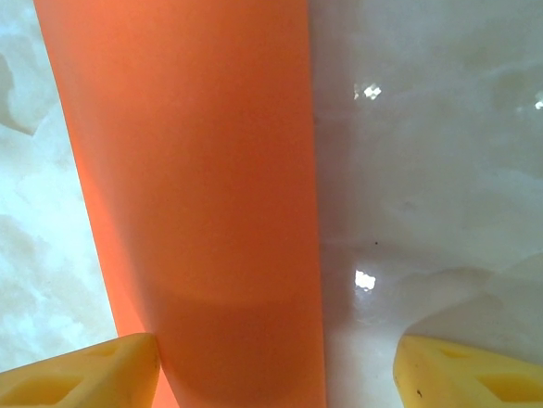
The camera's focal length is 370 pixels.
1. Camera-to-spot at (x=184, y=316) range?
Approx. 8.8cm
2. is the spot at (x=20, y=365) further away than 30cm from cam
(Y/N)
N
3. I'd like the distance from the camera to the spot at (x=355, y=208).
Approx. 8.2cm
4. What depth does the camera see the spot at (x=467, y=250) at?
Approx. 7.6cm
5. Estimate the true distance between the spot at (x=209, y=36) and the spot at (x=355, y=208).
Approx. 4.6cm
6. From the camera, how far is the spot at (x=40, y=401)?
Approx. 7.0cm
